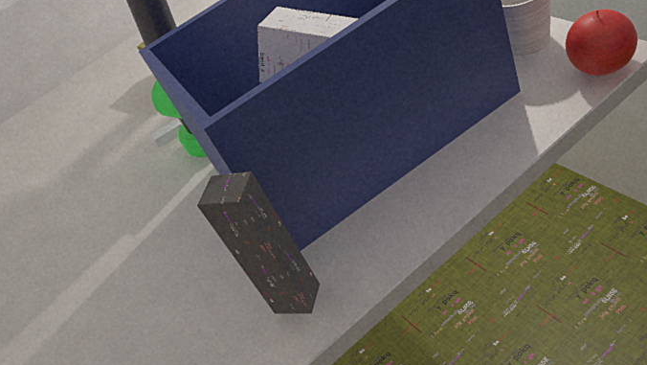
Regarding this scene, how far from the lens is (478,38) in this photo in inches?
30.74

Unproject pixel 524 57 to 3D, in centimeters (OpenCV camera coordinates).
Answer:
(28.3, -17.6, 90.8)

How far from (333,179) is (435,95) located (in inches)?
6.37

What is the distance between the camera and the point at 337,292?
736 millimetres

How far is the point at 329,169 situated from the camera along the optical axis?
76.3cm

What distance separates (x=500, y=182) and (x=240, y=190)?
32.1 cm

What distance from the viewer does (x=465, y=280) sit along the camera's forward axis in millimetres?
1673

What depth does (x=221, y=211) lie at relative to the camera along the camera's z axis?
62.4cm

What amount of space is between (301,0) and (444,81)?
261 mm

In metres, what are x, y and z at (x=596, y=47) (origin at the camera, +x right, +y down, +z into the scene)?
(0.328, -0.162, 0.777)

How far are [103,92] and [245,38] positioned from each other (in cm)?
53.7

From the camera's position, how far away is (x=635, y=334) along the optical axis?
1.418m

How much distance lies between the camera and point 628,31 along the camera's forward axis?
77.4 centimetres

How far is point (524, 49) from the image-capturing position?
901 mm

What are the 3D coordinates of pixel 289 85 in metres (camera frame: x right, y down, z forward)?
(-0.036, -0.102, 0.683)

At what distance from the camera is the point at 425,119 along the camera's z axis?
80.1 centimetres

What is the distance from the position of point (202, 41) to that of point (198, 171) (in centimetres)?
21.6
